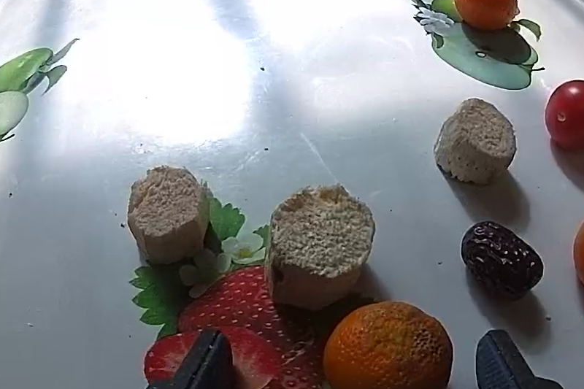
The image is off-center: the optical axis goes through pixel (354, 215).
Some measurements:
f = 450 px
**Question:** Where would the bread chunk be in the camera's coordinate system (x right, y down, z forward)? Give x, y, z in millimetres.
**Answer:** (-8, 8, 118)

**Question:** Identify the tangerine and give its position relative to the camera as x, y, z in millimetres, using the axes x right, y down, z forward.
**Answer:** (8, 32, 98)

